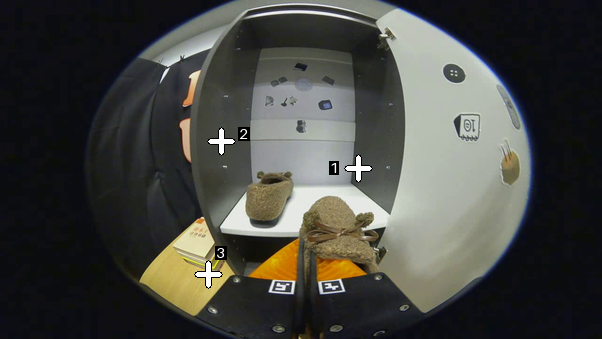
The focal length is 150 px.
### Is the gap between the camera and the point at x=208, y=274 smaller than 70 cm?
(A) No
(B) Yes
(B)

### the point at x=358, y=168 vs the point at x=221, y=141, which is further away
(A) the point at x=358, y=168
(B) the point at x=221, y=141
(A)

